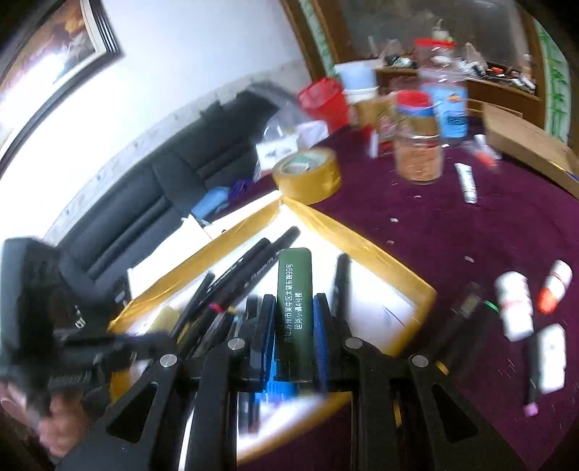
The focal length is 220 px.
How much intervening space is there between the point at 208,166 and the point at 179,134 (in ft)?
0.91

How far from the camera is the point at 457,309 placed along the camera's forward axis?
0.528 feet

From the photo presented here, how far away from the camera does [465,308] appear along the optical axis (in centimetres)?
15.4

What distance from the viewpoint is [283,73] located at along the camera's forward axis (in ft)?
4.33

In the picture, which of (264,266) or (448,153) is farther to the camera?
(448,153)

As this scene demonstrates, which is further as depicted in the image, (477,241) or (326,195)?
(326,195)

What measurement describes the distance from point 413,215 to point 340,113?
898 mm

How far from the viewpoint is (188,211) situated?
1.03 m

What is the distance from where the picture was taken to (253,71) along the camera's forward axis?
1196 mm

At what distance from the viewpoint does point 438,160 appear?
10.23 inches

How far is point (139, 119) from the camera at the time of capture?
912mm

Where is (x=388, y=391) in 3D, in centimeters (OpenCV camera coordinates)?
(3.0, 4.5, 5.3)

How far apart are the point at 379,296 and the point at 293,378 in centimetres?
13.3

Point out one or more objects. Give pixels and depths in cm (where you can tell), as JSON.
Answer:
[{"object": "cardboard box", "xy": [528, 141]}, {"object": "orange-capped bottle", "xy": [556, 286]}, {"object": "yellow tape roll", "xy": [308, 174], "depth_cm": 31.4}, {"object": "purple cloth", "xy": [507, 225]}, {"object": "dark green lighter", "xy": [294, 301], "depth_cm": 11.8}]

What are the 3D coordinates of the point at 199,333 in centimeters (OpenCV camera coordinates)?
(-9.9, 9.6, 21.3)

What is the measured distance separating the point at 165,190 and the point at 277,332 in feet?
3.63

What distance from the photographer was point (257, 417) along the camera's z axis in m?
0.15

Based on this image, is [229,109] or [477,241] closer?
[477,241]
